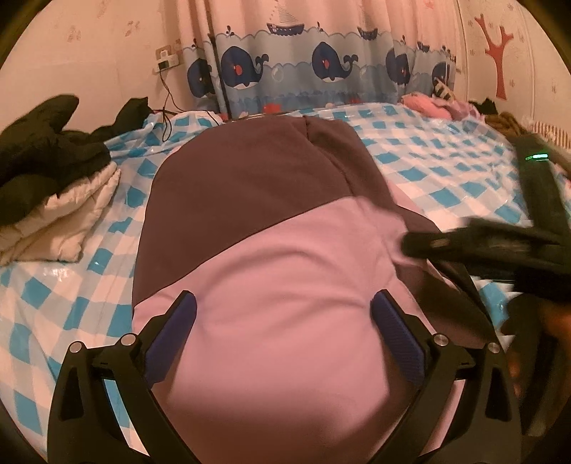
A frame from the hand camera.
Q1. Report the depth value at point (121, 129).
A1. 20.0 inches

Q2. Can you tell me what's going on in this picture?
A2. A black gripper is close to a large bundle of brown and pale pink fabric lying on a bed with a blue and white patterned cover, with a whale-print curtain behind it.

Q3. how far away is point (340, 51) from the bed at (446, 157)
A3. 31.5 inches

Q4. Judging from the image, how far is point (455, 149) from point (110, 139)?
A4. 47.6 inches

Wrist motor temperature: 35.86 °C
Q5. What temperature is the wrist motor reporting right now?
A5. 35.86 °C

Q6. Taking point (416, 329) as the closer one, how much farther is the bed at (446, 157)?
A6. 19.0 inches

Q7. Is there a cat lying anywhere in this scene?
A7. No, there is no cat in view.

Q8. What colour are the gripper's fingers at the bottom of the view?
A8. They are black.

